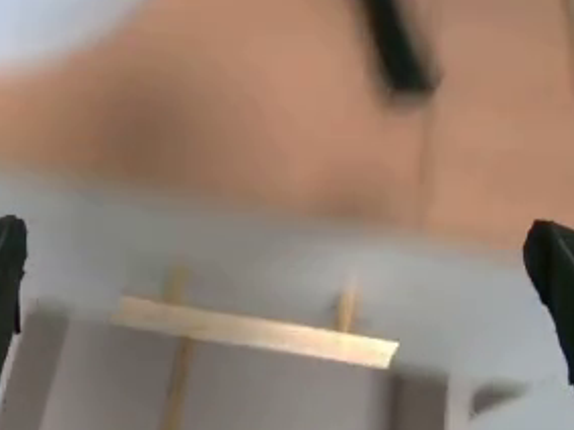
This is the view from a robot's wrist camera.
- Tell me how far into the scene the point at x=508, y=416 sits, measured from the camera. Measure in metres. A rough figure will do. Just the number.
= 0.52
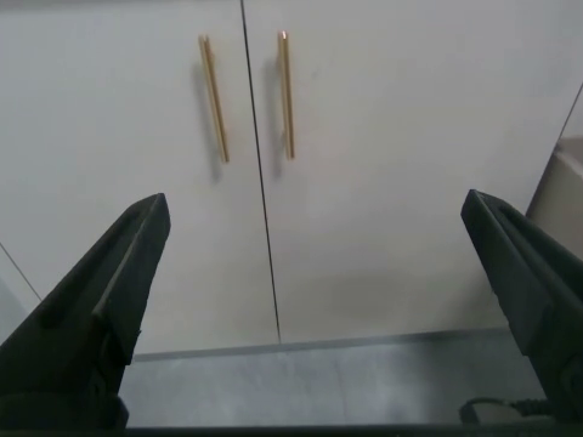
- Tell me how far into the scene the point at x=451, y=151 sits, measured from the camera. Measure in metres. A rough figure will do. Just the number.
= 0.57
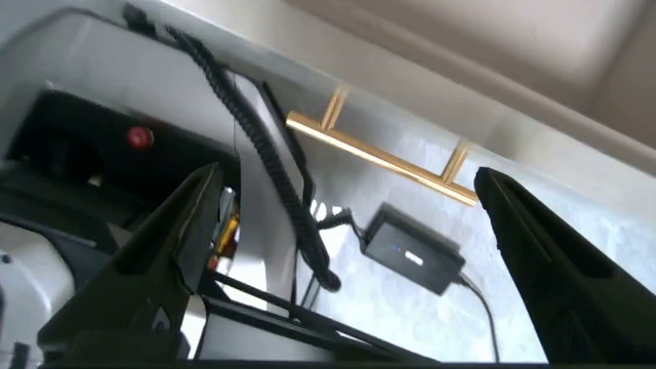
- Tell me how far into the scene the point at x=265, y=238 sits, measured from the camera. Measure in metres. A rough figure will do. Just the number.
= 0.47
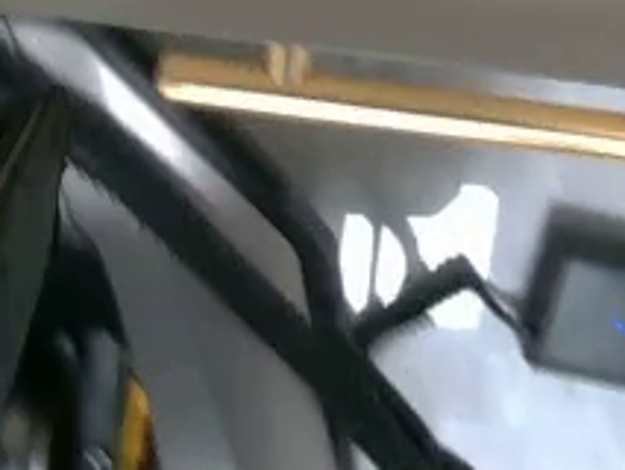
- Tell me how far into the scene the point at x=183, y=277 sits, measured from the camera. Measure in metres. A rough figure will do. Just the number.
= 0.45
